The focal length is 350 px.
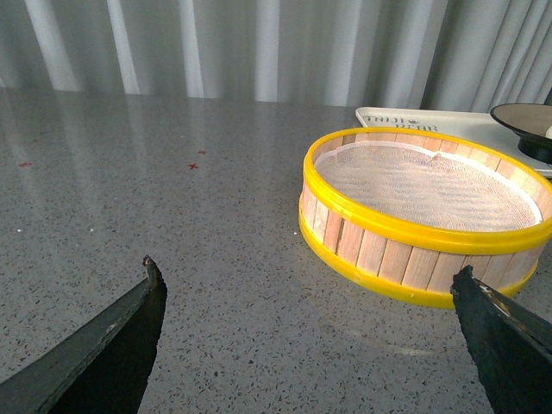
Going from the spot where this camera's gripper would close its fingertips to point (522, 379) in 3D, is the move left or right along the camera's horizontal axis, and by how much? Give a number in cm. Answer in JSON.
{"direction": "right", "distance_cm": 4.6}

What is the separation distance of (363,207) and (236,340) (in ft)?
0.421

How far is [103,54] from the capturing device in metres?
0.718

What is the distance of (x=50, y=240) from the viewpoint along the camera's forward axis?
30.9 cm

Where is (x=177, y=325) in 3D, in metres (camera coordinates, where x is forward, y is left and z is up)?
(0.234, 0.067, -0.077)

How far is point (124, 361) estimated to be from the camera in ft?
0.252

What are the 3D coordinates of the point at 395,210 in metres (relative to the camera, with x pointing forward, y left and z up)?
(0.321, -0.112, 0.002)

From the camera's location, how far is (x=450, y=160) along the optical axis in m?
0.393

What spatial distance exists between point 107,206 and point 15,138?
0.919 feet

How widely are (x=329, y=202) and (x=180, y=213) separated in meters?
0.163

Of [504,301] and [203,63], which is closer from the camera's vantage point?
[504,301]

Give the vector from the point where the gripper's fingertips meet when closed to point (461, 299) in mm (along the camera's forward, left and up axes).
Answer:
(-6, -43, -3)

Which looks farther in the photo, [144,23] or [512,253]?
[144,23]

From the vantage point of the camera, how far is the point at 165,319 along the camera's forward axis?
0.238 metres

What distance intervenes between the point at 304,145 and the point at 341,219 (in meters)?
0.293

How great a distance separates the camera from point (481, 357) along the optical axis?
0.087m

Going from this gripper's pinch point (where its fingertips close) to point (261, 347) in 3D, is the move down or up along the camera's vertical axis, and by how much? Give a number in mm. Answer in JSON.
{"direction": "down", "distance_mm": 66}

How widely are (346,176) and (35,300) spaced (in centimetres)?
29.7

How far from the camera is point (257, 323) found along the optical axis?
239mm

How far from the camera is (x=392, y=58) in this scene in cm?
69.4

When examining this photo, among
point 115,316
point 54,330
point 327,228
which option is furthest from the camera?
point 327,228

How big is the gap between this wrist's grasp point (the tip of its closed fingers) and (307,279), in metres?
0.181

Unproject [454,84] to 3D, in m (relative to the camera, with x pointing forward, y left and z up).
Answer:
(0.703, -0.368, 0.264)

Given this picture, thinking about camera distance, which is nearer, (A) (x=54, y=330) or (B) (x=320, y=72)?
(A) (x=54, y=330)

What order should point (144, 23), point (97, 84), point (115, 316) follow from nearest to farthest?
1. point (115, 316)
2. point (144, 23)
3. point (97, 84)

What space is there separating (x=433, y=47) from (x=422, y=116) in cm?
13.0

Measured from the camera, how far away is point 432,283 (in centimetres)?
24.7
